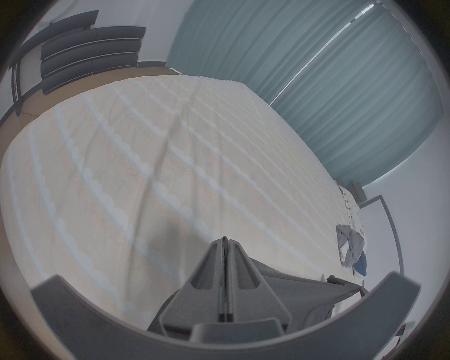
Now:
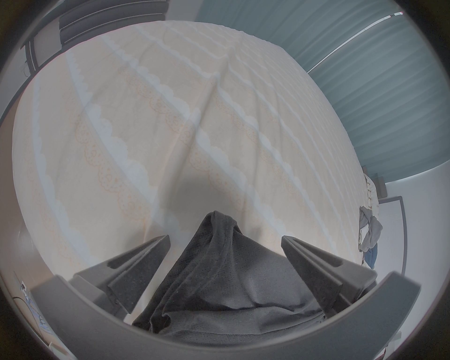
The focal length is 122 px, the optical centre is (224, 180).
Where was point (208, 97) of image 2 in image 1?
[143, 200]
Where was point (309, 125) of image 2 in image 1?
[261, 178]
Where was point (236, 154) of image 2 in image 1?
[171, 252]
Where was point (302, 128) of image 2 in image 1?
[251, 187]
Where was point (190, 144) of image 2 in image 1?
[131, 253]
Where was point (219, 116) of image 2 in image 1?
[154, 218]
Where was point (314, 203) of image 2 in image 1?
[264, 264]
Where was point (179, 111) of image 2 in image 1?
[120, 223]
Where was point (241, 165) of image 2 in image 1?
[176, 261]
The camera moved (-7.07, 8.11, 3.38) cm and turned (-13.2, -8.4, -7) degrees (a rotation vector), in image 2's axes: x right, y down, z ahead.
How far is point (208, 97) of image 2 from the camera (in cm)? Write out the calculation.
Match in image 1: (143, 200)
Lens distortion: too large to triangulate
Depth by eye ≈ 13.2 cm
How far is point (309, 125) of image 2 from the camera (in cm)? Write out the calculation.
Match in image 1: (261, 178)
Lens distortion: too large to triangulate
Depth by eye ≈ 25.8 cm
